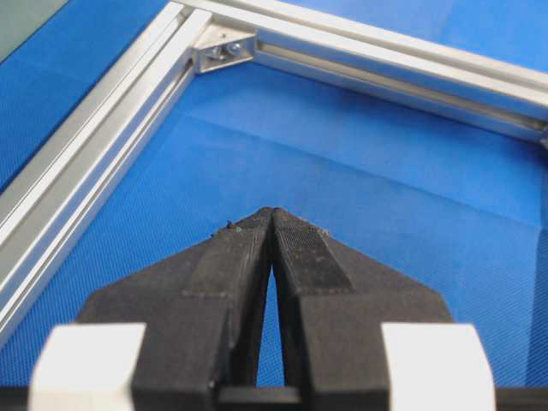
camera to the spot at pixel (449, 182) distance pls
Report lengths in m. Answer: 0.296 m
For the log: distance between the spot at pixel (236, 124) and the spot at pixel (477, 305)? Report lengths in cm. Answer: 15.9 cm
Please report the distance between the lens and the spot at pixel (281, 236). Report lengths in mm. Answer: 119 mm
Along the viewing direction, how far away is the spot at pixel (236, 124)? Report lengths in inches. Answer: 12.3 in
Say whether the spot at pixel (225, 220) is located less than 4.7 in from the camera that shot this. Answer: Nope
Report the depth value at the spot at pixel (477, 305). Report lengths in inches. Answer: 9.9 in
